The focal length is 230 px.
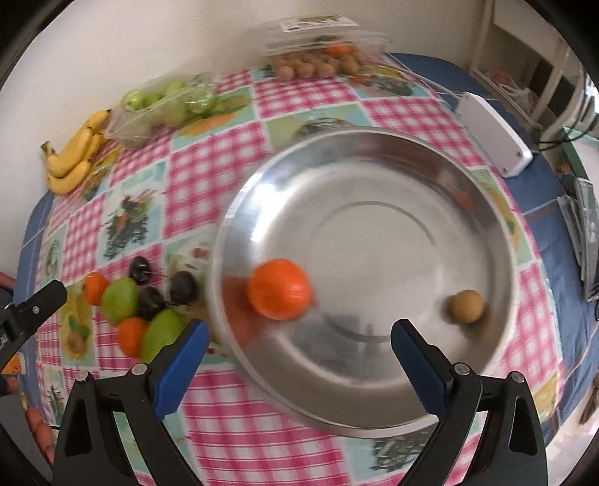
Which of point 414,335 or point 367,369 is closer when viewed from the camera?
point 414,335

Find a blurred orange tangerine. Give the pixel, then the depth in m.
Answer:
(279, 289), 0.135 m

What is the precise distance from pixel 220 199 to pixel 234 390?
0.166 m

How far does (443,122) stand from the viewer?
0.207 meters

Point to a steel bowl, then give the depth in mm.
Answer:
(374,179), 186 mm

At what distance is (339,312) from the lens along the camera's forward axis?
0.518ft

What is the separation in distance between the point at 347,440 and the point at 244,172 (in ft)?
0.812

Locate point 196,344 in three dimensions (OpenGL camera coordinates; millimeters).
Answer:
(-46, -40, -91)

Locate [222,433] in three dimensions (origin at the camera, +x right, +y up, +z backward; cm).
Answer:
(-6.0, -13.8, -13.4)

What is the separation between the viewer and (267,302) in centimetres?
13.7

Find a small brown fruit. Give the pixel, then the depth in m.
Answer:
(465, 306), 0.128 m

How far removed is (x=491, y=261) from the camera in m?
0.136

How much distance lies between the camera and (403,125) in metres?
0.208

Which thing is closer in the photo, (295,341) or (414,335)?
(414,335)

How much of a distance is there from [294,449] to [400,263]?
164mm

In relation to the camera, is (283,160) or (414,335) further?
(283,160)

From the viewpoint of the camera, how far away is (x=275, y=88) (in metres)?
0.262

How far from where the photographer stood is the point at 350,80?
24.7cm

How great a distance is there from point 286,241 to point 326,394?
0.382ft

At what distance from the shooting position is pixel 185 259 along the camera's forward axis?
0.613 ft
